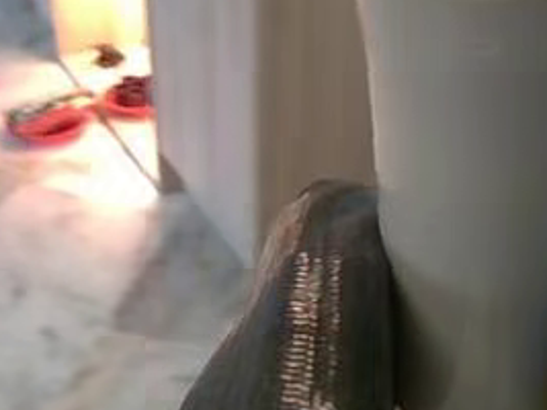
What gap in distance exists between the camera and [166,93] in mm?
1352

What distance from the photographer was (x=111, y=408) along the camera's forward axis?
1109 mm

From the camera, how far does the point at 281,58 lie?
1018 mm

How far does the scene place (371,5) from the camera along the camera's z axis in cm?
6.4

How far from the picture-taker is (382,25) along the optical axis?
0.06 meters

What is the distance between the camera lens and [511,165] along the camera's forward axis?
0.217 feet

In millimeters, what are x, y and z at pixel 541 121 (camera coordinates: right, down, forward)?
(21, -7, 64)

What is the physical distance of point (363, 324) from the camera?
0.07 meters

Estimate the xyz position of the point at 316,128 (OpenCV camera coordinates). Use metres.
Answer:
(0.058, -0.101, 1.100)

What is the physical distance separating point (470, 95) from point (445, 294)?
21 millimetres

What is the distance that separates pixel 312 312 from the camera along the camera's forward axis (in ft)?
0.23

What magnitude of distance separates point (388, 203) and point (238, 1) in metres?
0.96

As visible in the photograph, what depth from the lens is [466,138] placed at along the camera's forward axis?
0.07 m

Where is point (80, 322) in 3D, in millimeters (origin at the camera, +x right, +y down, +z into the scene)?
(-265, 165, 1249)
